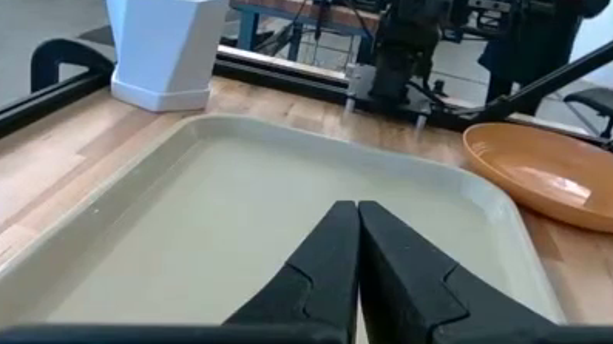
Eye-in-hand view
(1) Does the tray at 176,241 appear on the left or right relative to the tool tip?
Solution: Left.
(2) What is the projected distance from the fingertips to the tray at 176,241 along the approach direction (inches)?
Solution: 9.2 in.
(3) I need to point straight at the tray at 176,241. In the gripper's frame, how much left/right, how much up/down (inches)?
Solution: Left by 4.6 in / down by 5.8 in.
